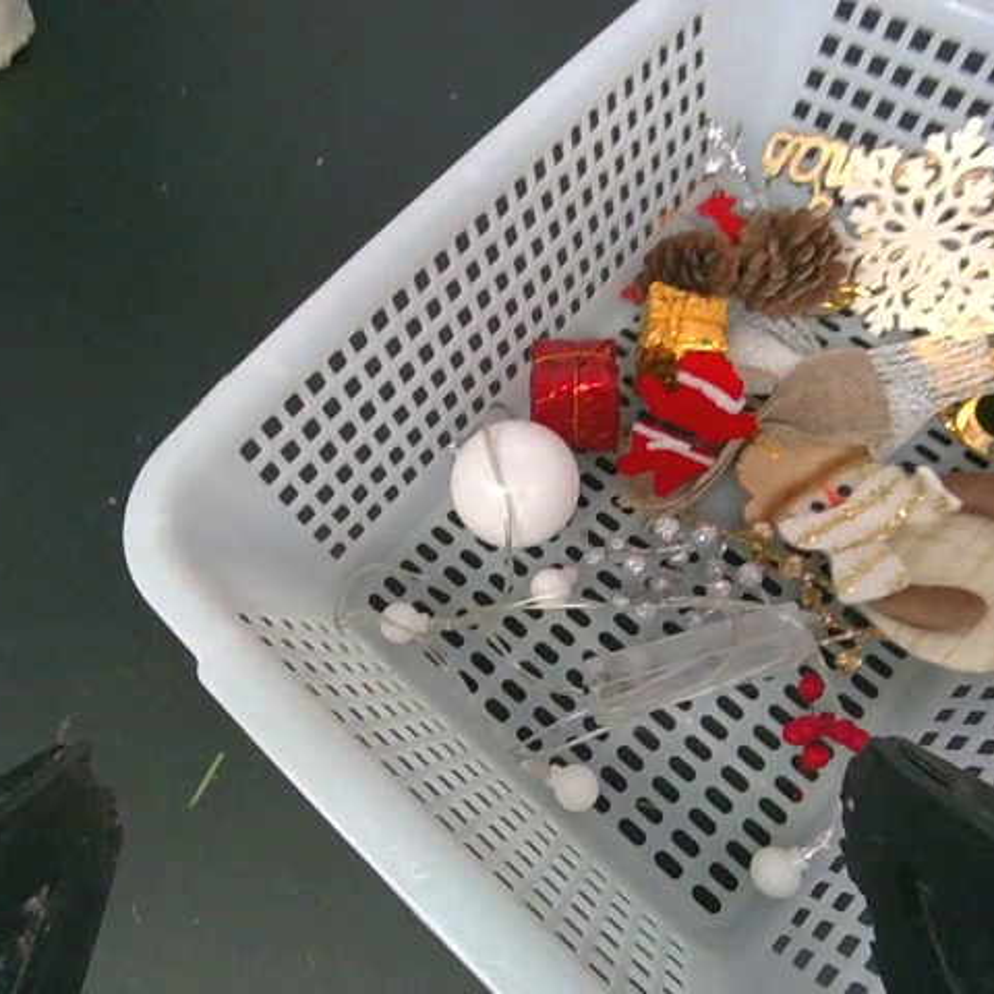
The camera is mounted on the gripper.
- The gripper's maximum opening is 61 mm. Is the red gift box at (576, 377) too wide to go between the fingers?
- Nope.
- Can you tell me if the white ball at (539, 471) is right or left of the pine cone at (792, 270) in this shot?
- Left.
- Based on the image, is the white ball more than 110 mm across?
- Nope.
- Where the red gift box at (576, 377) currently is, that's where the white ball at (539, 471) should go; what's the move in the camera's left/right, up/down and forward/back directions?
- 16 mm to the right, 36 mm up, 16 mm forward.
